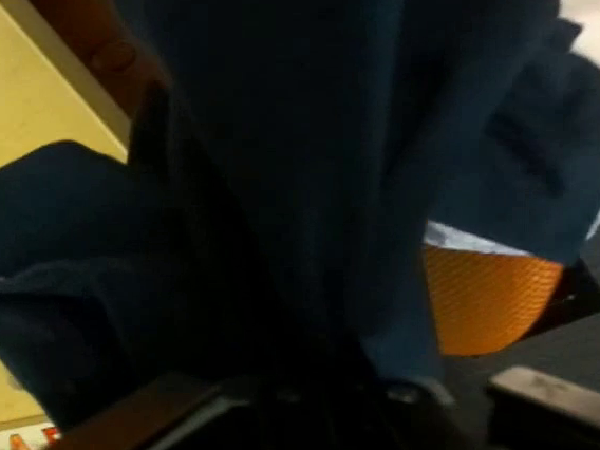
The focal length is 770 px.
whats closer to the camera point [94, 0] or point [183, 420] Point [183, 420] is the nearer one.
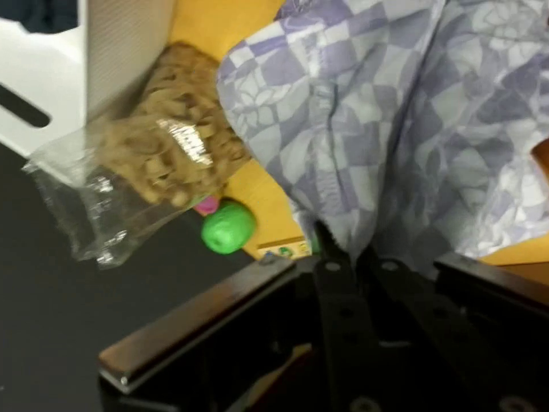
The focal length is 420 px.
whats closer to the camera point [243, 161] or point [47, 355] Point [243, 161] is the nearer one.
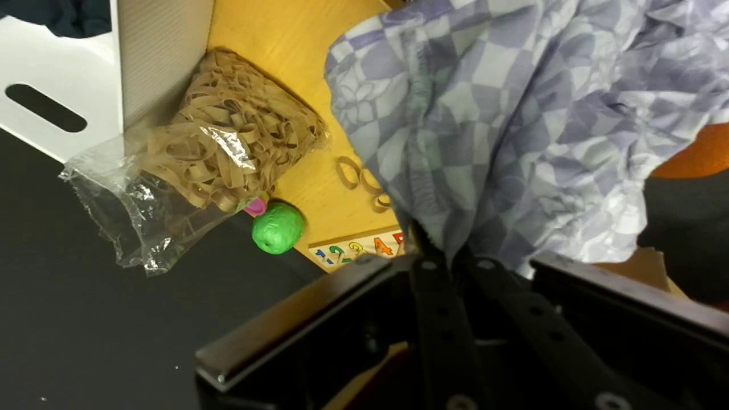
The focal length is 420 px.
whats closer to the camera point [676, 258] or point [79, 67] Point [79, 67] is the nearer one.
